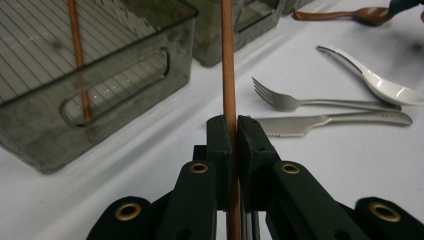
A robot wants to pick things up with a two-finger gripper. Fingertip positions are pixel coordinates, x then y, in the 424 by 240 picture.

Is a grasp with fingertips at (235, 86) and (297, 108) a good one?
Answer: No

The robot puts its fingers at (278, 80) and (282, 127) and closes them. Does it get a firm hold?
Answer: No

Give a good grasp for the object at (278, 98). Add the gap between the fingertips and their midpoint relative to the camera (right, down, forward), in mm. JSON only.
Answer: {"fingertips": [[263, 82], [268, 115]], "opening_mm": 44, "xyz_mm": [56, -23, 227]}

